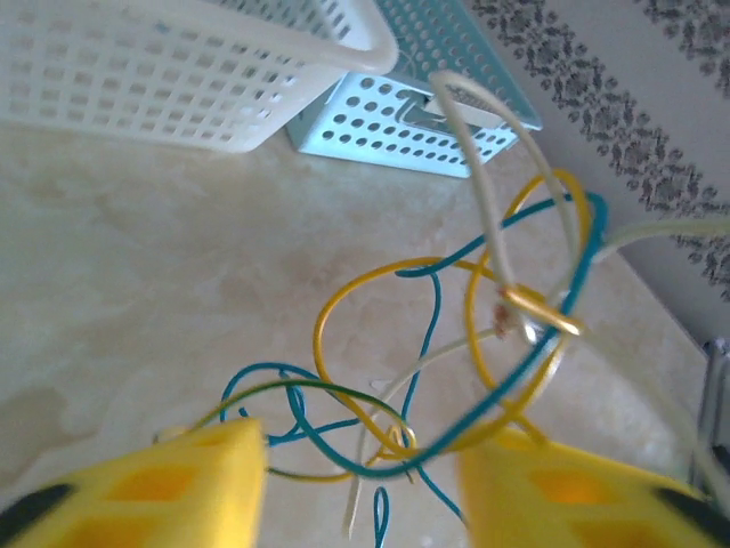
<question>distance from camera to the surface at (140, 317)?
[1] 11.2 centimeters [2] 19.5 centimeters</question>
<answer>2</answer>
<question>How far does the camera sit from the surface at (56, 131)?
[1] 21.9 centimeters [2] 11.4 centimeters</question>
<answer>1</answer>
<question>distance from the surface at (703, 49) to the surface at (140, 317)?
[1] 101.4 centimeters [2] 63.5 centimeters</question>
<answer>2</answer>
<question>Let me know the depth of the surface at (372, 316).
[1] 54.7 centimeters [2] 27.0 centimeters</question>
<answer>2</answer>
